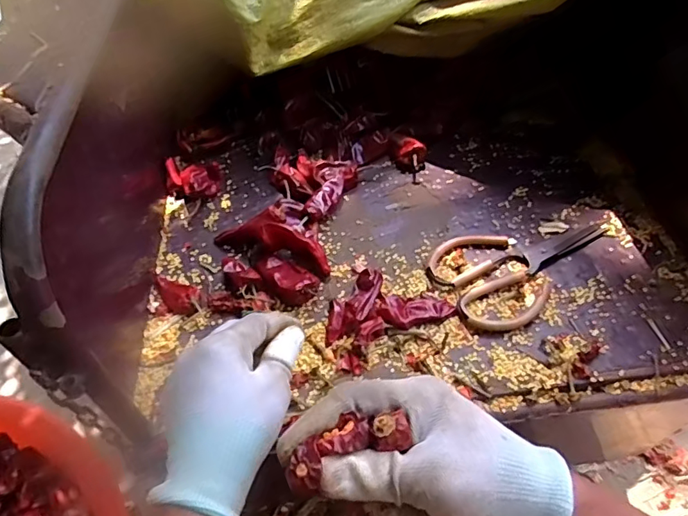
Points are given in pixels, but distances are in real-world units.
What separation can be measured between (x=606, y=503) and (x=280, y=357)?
0.670ft

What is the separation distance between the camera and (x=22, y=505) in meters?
0.581

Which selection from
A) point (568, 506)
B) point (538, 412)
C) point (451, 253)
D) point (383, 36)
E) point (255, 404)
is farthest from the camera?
point (383, 36)

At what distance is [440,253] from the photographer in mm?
529

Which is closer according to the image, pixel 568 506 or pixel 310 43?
pixel 568 506

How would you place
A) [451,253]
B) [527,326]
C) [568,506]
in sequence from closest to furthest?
1. [568,506]
2. [527,326]
3. [451,253]

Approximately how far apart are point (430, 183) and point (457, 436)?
399 mm

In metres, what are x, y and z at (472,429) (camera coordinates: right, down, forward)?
(0.063, 0.084, 0.250)

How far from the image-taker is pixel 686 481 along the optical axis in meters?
0.754

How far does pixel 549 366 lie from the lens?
437mm

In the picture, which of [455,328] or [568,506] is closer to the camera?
[568,506]

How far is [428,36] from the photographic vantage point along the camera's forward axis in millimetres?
586

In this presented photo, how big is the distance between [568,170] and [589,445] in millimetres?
472

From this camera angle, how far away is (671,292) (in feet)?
1.576

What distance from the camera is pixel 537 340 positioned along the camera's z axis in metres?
0.458

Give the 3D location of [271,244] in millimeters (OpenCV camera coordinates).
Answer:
(-75, -14, 521)

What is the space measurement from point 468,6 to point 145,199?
0.427 metres

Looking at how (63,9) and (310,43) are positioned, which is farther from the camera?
(310,43)

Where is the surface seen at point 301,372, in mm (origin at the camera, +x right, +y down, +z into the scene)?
(-38, 101, 449)

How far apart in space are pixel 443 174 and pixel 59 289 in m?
0.437

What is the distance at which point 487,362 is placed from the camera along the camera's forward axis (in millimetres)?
446

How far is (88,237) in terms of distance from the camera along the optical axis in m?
0.560

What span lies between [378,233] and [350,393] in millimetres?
315
